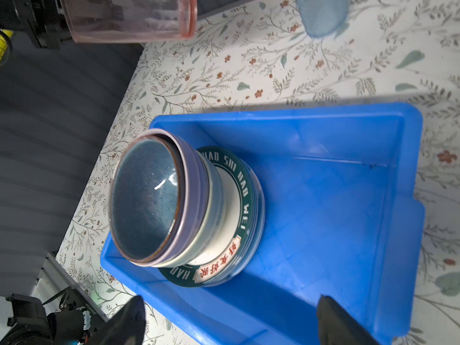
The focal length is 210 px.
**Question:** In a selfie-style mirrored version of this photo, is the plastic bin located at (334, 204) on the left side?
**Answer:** yes

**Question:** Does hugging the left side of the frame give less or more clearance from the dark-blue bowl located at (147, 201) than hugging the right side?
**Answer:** less

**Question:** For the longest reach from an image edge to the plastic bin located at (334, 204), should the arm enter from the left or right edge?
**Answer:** left

